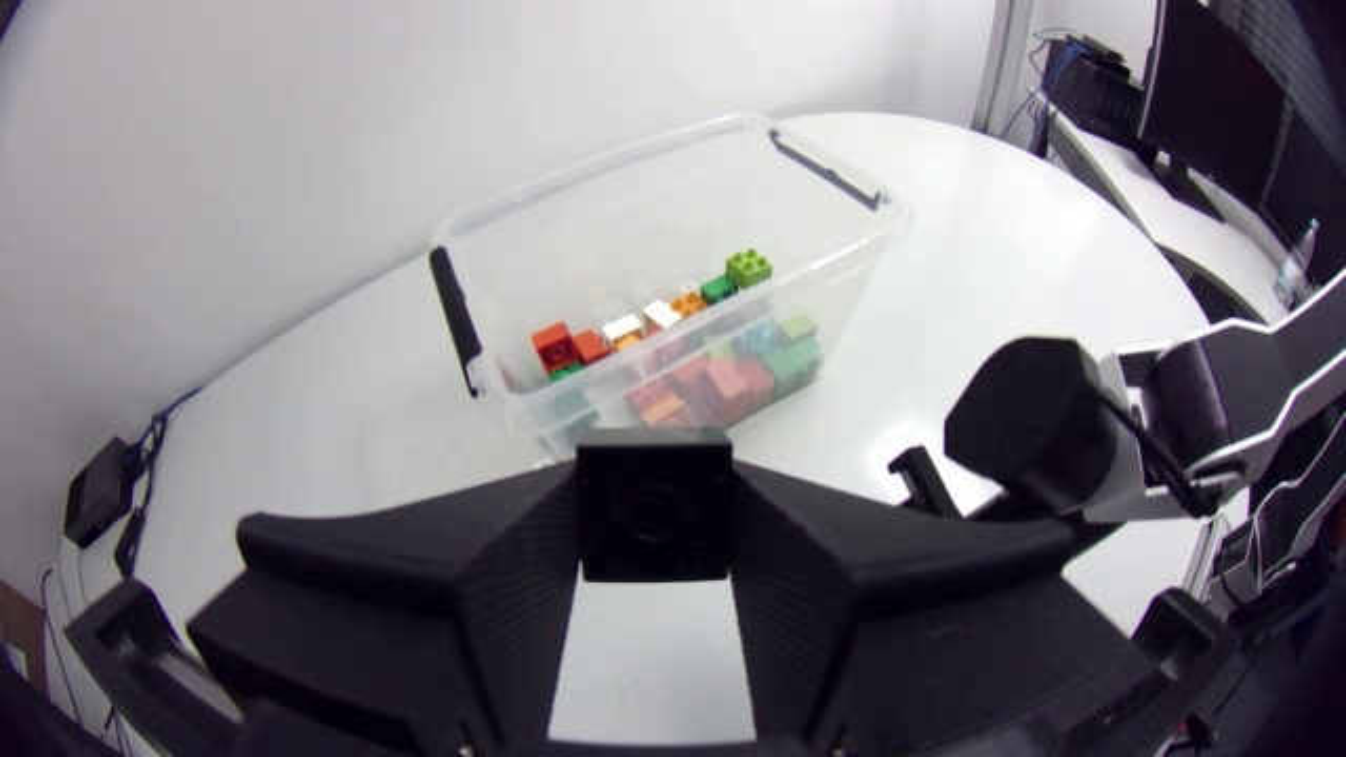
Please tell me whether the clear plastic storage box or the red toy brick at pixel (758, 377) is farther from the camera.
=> The clear plastic storage box is the more distant one.
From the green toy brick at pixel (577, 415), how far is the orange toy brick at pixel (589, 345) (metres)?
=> I'd say 0.198 m.
